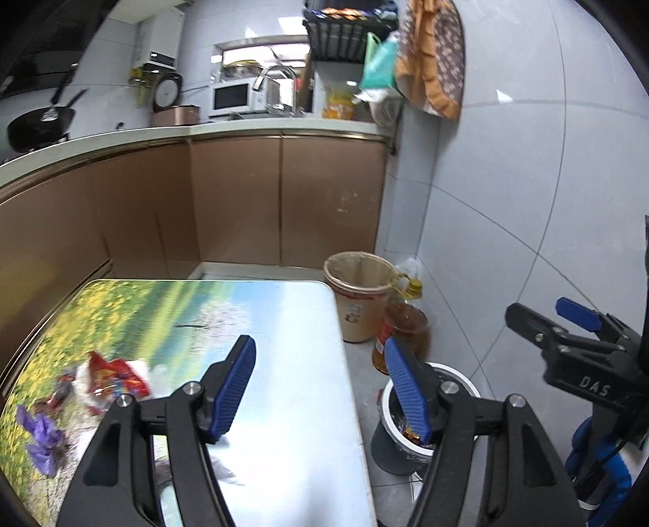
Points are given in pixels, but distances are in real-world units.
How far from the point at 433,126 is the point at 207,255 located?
120.5cm

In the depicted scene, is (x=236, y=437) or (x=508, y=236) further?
(x=508, y=236)

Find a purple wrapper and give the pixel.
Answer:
(42, 440)

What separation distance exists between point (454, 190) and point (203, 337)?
762 mm

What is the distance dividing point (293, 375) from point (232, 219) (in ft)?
3.26

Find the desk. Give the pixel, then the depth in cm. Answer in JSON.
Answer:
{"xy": [284, 324], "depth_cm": 36.3}

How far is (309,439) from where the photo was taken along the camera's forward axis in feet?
0.70

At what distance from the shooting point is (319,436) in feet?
0.72

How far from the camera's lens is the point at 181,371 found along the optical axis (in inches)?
10.57

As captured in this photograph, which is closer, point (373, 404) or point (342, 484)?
point (342, 484)

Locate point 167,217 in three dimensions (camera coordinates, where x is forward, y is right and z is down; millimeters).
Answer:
(877, -640, -231)

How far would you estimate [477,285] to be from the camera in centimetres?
54.1

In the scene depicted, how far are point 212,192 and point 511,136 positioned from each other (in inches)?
45.44

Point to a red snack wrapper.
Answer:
[115, 375]

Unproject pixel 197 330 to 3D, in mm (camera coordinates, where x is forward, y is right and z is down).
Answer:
(337, -187, 87)

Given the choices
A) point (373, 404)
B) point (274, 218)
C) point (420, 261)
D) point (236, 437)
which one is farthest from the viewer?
point (274, 218)

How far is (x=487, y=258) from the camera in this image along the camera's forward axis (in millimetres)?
500

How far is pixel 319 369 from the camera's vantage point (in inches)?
11.69

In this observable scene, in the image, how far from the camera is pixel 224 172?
1003mm

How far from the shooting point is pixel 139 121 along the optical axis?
1.01 metres
